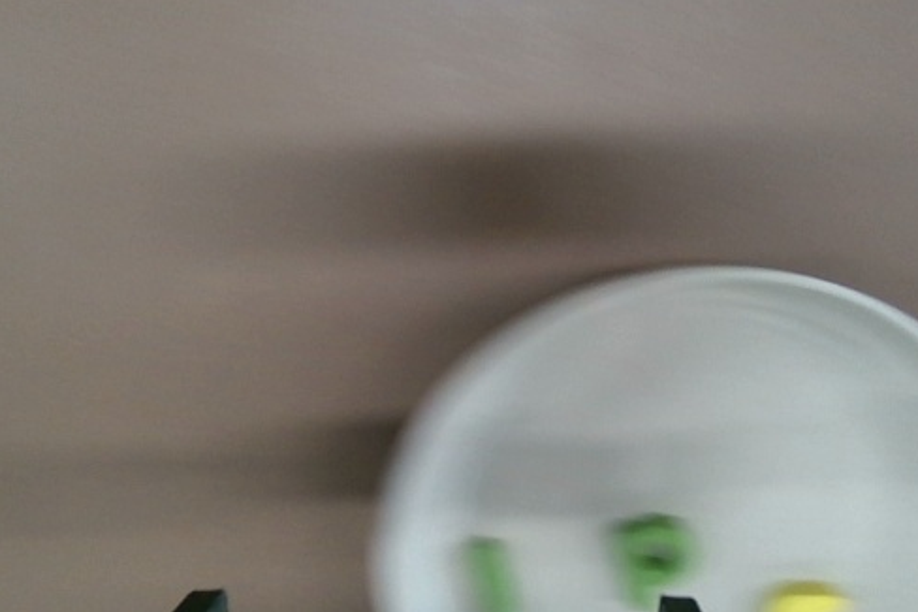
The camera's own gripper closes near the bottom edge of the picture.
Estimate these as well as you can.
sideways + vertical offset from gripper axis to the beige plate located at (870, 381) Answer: 0.125 m right, then 0.042 m up
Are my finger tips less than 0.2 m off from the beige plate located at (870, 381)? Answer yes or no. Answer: Yes
